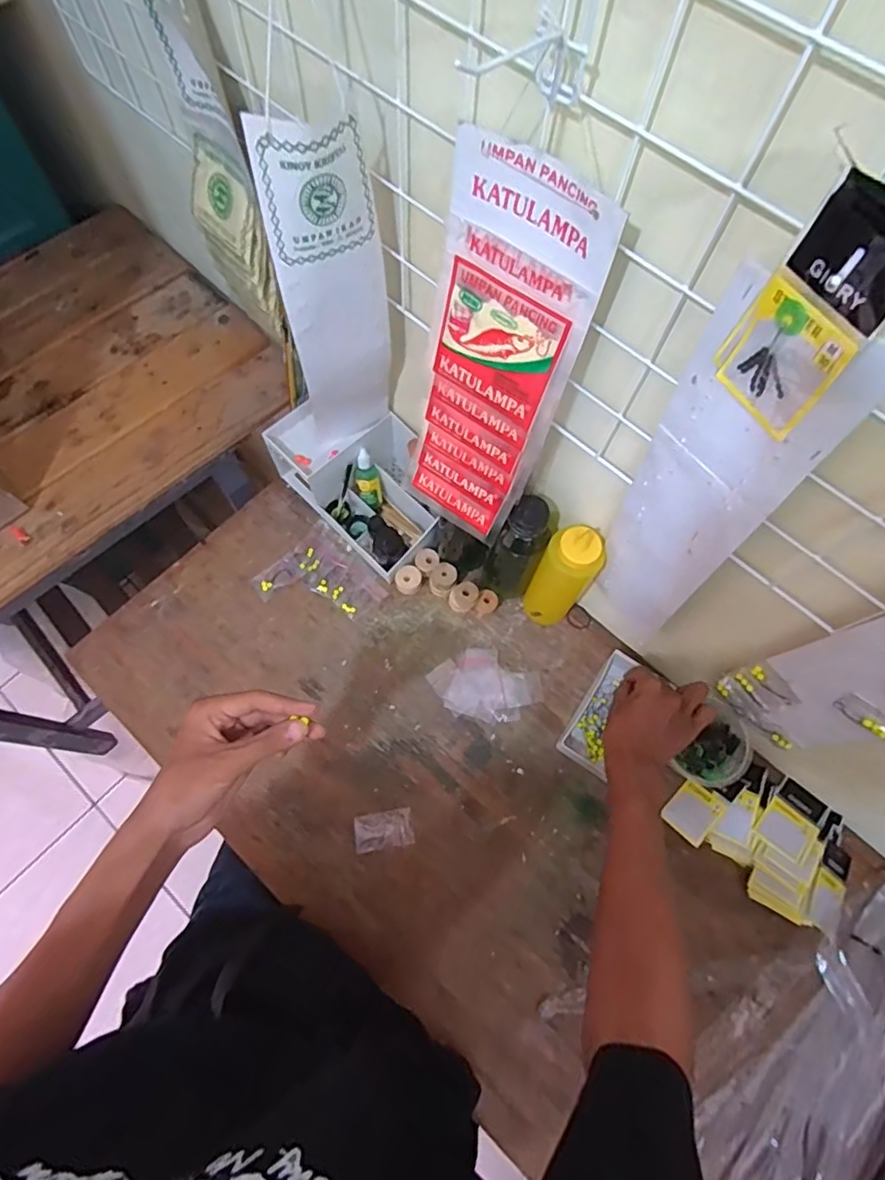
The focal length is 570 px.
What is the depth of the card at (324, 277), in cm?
55.9
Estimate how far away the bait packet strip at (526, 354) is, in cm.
47.4
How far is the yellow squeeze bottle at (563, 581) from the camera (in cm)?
66.9
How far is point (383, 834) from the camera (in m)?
0.655
